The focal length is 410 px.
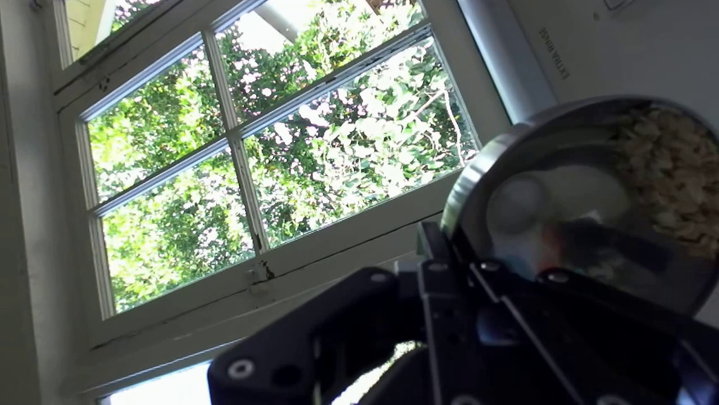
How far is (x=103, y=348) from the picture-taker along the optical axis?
91.7 cm

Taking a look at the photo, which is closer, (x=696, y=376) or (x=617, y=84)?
(x=696, y=376)

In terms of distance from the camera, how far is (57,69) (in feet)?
3.61

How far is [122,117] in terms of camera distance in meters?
1.00

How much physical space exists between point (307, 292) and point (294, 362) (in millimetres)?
644

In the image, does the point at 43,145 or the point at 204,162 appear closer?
the point at 204,162

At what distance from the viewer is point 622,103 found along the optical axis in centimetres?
15.0

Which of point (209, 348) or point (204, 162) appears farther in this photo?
point (204, 162)

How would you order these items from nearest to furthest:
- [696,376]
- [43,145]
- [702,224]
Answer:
[696,376]
[702,224]
[43,145]

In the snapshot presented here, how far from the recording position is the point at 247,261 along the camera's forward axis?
784mm

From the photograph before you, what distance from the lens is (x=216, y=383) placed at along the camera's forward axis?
8.0cm

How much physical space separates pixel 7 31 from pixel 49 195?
0.45 m

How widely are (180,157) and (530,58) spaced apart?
79.0 cm

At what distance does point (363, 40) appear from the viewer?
28.79 inches

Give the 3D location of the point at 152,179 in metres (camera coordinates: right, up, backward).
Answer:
(-0.476, 0.056, -0.932)

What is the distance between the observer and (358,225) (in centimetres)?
69.0

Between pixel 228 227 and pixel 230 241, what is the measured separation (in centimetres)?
2.9

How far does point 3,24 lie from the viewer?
105.9 centimetres

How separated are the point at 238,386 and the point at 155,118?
3.322 feet

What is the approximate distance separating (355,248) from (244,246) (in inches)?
10.29

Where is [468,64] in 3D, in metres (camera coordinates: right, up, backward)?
(0.158, 0.210, -0.620)

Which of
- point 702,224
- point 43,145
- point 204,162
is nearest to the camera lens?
point 702,224

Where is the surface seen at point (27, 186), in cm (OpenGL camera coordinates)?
(-78.5, 4.1, -96.7)
